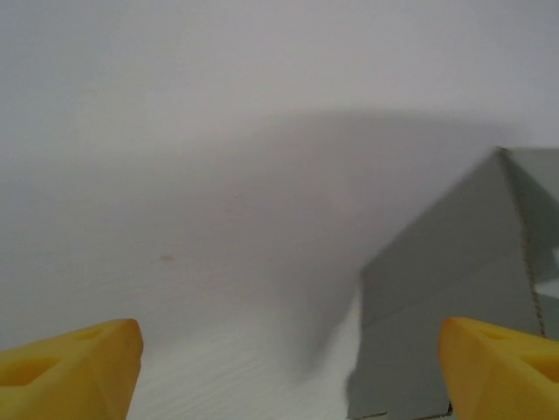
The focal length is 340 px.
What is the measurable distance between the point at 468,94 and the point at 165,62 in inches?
10.49

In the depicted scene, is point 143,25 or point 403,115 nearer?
point 143,25

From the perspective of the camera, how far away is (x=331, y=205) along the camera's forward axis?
0.678ft

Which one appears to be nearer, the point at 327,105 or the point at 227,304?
the point at 227,304

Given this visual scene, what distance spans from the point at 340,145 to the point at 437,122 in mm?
107

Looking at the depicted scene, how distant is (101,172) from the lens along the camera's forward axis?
0.524 ft

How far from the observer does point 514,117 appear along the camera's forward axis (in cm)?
33.0

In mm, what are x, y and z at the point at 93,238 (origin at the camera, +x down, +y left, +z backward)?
(12, 81, -149)

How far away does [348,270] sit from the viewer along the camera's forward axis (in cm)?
19.6

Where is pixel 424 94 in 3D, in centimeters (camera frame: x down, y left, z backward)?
(-9.6, -12.3, -28.4)

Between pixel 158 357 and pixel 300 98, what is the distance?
172 millimetres

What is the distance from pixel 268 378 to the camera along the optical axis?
159mm

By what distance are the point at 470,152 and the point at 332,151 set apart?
139 mm

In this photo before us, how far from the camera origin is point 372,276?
188 mm

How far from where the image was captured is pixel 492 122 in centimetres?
31.2

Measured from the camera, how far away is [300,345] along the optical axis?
0.170 metres

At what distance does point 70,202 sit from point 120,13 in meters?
0.116

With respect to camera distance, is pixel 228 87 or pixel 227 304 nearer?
pixel 227 304

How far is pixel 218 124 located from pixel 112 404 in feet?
0.484

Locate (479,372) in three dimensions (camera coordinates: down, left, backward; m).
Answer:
(0.036, -0.045, -0.075)

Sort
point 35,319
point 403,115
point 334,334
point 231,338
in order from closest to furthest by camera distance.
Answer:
point 35,319 → point 231,338 → point 334,334 → point 403,115

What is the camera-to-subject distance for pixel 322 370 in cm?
17.0

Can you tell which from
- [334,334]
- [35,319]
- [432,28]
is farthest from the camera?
[432,28]
